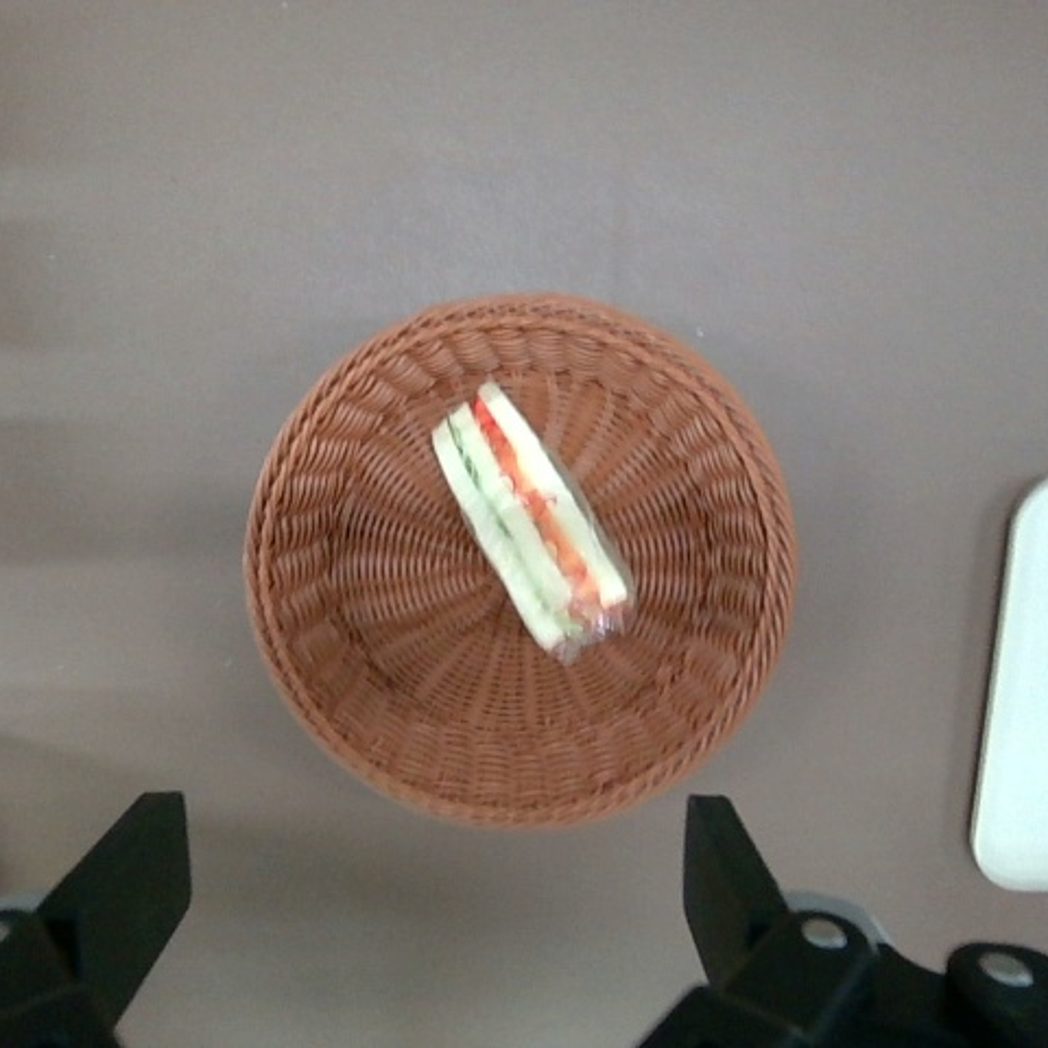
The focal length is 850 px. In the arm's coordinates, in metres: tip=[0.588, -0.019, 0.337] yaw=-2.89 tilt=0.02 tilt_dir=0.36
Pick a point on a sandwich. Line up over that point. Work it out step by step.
Sandwich: at (527, 520)
Where the gripper would land: (485, 561)
Error right in the picture ≈ 0.021 m
Error up in the picture ≈ 0.020 m
Picture right, in the arm's axes = (cos(yaw), sin(yaw)) = (cos(-2.89), sin(-2.89)) = (-0.969, -0.249)
Picture up, in the arm's axes = (-sin(yaw), cos(yaw)) = (0.249, -0.969)
Move = error right × picture right + error up × picture up = 0.021 × (-0.969, -0.249) + 0.020 × (0.249, -0.969) = (-0.015, -0.025) m
Goal = tip + move = (0.588, -0.019) + (-0.015, -0.025) = (0.573, -0.044) m
Length of the move = √((-0.015)² + (-0.025)²) = 0.029 m
Lined up already (within 0.02 m)? 0.029 ≥ 0.02, so no
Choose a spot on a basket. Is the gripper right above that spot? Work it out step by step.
Basket: at (328, 632)
Where the gripper would land: (485, 561)
Error right in the picture ≈ -0.095 m
Error up in the picture ≈ -0.057 m
Picture right, in the arm's axes = (cos(yaw), sin(yaw)) = (cos(-2.89), sin(-2.89)) = (-0.969, -0.249)
Picture up, in the arm's axes = (-sin(yaw), cos(yaw)) = (0.249, -0.969)
Move = error right × picture right + error up × picture up = -0.095 × (-0.969, -0.249) + (-0.057) × (0.249, -0.969) = (0.078, 0.079) m
Goal = tip + move = (0.588, -0.019) + (0.078, 0.079) = (0.666, 0.060) m
Length of the move = √(0.078² + 0.079²) = 0.111 m
Lined up (within 0.02 m)? 0.111 ≥ 0.02, so no
